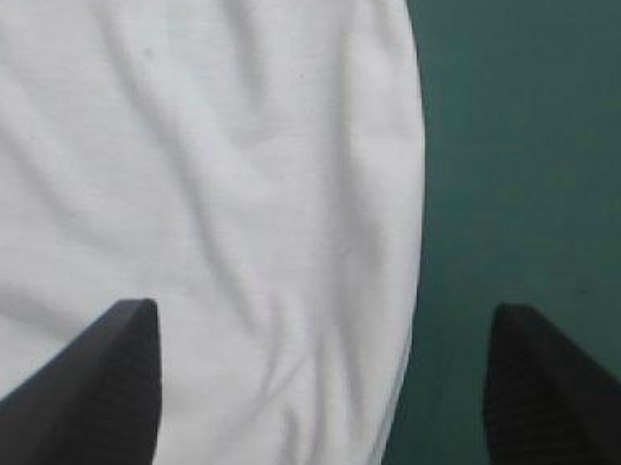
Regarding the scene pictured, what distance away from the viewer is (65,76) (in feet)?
1.045

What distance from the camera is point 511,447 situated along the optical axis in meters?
0.112

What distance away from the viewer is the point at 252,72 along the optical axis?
0.312 metres

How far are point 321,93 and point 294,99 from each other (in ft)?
0.036

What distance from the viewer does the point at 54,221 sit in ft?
1.037

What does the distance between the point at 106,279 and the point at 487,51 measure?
0.568 ft

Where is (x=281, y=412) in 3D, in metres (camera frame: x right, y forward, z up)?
(-0.011, 0.309, -0.067)

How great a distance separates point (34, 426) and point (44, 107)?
0.255 m

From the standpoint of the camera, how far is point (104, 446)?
0.098 m

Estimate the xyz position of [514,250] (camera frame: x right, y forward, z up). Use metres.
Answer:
(0.078, 0.309, -0.007)

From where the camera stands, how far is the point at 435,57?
312 mm

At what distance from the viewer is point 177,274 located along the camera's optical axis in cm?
31.1

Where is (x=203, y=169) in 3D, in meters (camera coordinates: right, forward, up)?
(-0.042, 0.312, 0.025)

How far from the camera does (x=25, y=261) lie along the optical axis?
315mm

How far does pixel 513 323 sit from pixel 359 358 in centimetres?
19.1

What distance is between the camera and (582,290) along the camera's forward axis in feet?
1.008

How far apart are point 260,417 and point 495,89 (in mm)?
154

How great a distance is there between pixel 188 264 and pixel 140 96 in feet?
0.230
